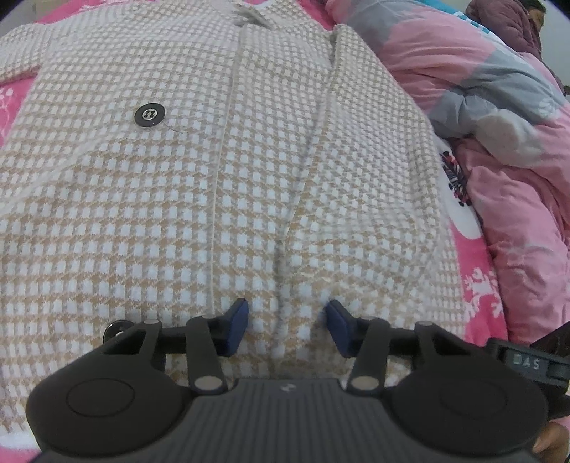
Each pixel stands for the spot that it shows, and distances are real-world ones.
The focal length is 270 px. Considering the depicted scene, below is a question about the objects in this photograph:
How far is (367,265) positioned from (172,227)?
14.0 centimetres

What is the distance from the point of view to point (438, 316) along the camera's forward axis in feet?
0.72

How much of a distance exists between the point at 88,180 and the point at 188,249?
0.10 m

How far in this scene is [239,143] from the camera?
0.21 meters

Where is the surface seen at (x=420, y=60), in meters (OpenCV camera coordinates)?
(0.210, -0.285, 0.306)

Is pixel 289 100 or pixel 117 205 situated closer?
pixel 117 205

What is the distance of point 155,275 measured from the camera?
155 millimetres

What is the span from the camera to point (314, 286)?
6.55 inches

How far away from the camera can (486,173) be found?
0.32 meters

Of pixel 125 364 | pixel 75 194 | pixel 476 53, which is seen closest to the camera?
pixel 125 364

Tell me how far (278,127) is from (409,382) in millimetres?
231

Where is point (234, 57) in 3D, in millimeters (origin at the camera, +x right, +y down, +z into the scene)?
(-62, -216, 253)

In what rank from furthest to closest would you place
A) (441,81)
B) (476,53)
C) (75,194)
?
1. (441,81)
2. (476,53)
3. (75,194)

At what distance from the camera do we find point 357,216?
21.1 centimetres

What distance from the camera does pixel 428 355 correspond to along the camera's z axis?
67 millimetres

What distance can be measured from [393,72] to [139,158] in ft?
1.37

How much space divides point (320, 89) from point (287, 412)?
12.47 inches

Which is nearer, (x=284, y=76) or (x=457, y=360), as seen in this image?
(x=457, y=360)

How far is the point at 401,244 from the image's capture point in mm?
196

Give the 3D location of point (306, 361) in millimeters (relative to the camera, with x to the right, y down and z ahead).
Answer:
(12, 73, 151)

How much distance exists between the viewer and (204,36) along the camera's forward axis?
0.25 metres

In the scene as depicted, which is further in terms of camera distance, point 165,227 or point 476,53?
point 476,53

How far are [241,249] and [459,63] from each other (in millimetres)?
389
